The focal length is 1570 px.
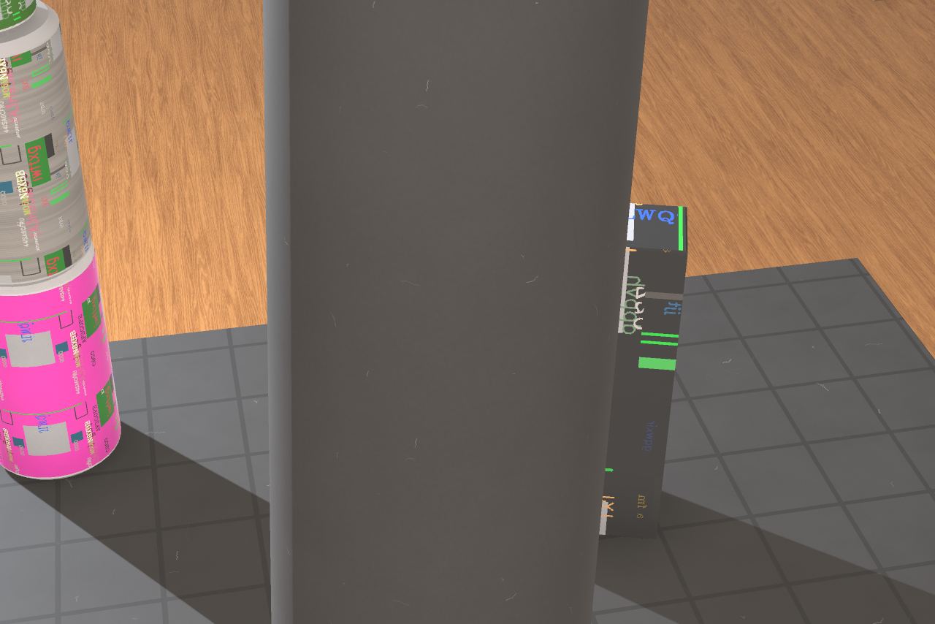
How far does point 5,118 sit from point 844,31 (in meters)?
2.58

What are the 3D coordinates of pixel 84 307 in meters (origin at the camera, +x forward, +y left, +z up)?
(0.759, 0.185, 0.002)

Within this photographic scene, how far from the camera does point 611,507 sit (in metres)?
0.76

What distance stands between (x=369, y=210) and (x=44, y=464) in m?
0.57

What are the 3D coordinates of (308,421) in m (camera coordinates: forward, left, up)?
(0.288, 0.029, -0.020)

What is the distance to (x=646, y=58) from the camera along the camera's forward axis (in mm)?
2927

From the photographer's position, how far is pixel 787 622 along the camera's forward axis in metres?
0.73

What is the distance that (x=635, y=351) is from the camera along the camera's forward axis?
0.71 metres

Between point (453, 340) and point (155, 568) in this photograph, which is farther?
point (155, 568)

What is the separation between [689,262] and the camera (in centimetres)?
235.9

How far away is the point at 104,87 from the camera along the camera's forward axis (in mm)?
2805

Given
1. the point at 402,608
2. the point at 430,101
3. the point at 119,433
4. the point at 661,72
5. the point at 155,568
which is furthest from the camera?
the point at 661,72

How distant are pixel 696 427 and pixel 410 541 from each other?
1.885 ft

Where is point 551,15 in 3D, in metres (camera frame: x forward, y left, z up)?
(0.248, -0.013, 0.047)

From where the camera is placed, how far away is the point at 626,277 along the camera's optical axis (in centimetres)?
68.6

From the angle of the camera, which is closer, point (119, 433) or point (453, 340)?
point (453, 340)

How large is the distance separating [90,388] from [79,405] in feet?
0.03

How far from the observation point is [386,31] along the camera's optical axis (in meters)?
0.25

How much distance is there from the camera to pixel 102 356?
2.579 feet

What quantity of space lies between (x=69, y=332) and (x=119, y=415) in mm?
102

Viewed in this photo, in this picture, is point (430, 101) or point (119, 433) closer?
point (430, 101)

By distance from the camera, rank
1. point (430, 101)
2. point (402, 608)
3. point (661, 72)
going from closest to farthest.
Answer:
1. point (430, 101)
2. point (402, 608)
3. point (661, 72)
